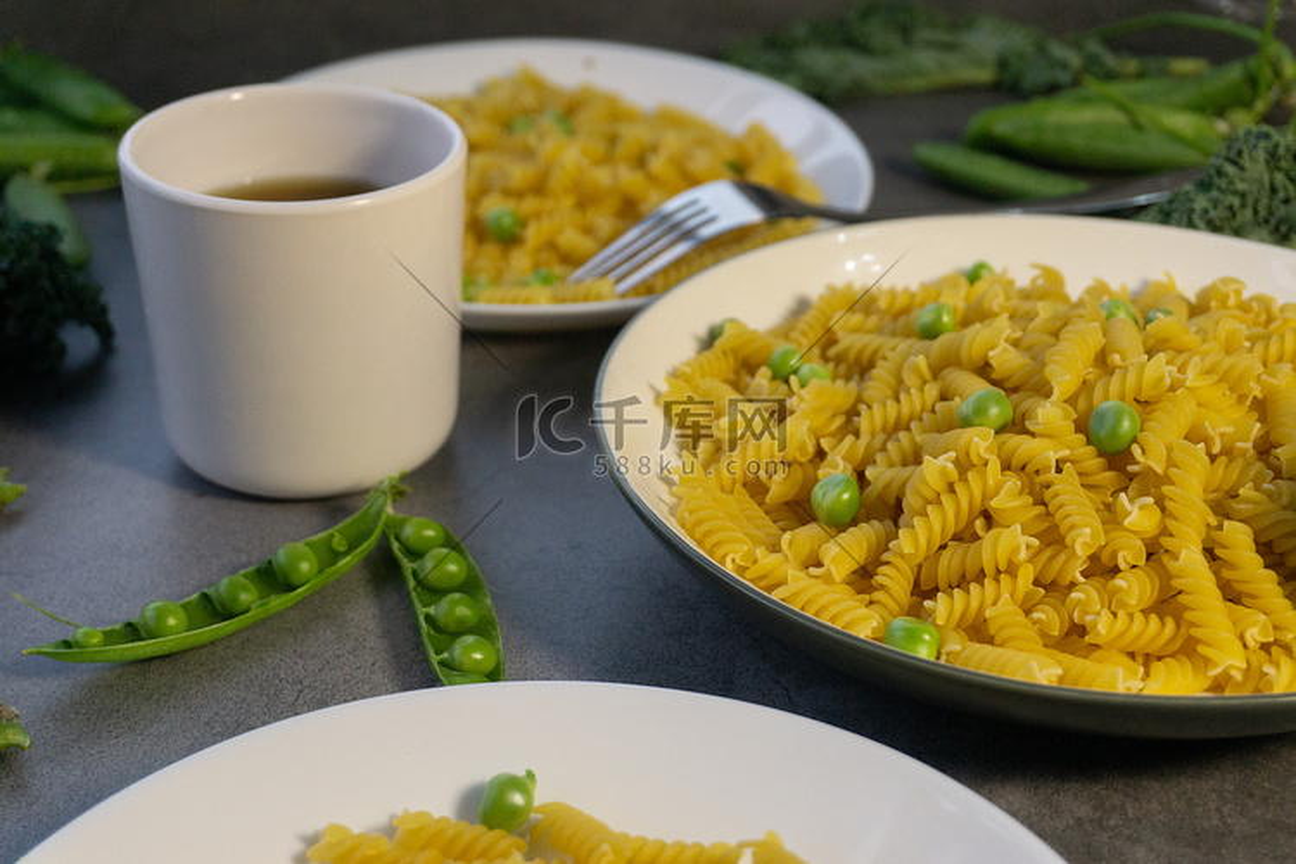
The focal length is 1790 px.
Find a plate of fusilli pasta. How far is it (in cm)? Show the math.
Position in the image: (605, 158)
Opposite edges: (304, 80), (870, 163)
Span in pixels = √((870 − 304)² + (163 − 80)²) = 572 px
True span ≈ 17.5 cm
Depth = focal length × true span ÷ span in pixels = 1790 × 17.5 ÷ 572 = 54.8 cm
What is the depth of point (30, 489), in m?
0.434
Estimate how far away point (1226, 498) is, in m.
0.371
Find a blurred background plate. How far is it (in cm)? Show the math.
Position in the image: (638, 85)
Opposite edges: (296, 80), (866, 152)
Span in pixels = √((866 − 296)² + (152 − 80)²) = 575 px
True span ≈ 19.3 cm
Depth = focal length × true span ÷ span in pixels = 1790 × 19.3 ÷ 575 = 60.1 cm
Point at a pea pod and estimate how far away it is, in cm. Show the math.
Position in the image: (216, 602)
Opposite edges: (26, 654), (403, 491)
Span in pixels = √((403 − 26)² + (654 − 491)²) = 411 px
True span ≈ 9.0 cm
Depth = focal length × true span ÷ span in pixels = 1790 × 9.0 ÷ 411 = 39.2 cm
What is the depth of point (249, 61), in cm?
71.9
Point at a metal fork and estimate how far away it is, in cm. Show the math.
Position in the image: (764, 206)
Opposite edges: (572, 273), (1200, 170)
Span in pixels = √((1200 − 572)² + (273 − 170)²) = 636 px
True span ≈ 17.7 cm
Depth = focal length × true span ÷ span in pixels = 1790 × 17.7 ÷ 636 = 49.8 cm
